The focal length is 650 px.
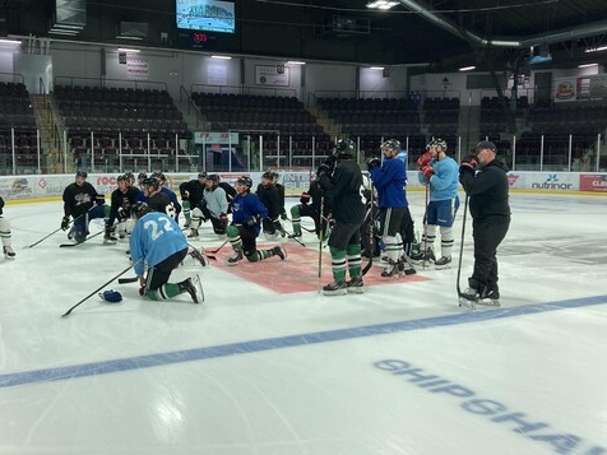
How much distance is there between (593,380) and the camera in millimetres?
3908

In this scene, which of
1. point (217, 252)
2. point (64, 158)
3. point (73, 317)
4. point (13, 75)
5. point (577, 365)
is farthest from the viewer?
point (13, 75)

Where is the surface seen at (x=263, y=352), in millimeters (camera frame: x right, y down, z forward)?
(-269, 835, 4343)

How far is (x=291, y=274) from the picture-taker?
7394mm

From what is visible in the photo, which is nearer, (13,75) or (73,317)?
(73,317)

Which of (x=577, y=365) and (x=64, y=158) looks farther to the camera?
(x=64, y=158)

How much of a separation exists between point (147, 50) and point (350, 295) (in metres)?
23.4

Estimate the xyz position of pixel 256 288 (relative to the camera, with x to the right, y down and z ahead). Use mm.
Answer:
(-471, 617, 6546)

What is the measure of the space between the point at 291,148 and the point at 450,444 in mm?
19817

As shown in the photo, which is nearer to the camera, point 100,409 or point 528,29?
point 100,409

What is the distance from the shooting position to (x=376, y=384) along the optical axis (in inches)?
148

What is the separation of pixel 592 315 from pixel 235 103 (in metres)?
24.1

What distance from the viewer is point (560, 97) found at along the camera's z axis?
30199 mm

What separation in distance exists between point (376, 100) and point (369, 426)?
1156 inches

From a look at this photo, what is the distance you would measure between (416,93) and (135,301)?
2859 cm

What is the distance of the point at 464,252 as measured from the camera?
9.43 m

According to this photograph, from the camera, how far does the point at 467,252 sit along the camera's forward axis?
9355 millimetres

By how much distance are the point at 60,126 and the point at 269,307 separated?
755 inches

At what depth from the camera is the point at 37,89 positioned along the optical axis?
2442 centimetres

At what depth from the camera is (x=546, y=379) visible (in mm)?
3918

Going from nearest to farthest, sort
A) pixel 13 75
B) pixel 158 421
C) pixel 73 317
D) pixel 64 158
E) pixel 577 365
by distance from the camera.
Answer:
pixel 158 421
pixel 577 365
pixel 73 317
pixel 64 158
pixel 13 75

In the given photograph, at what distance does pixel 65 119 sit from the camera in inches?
906

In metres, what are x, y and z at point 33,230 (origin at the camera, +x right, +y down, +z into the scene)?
(-4.79, 0.05, 11.31)
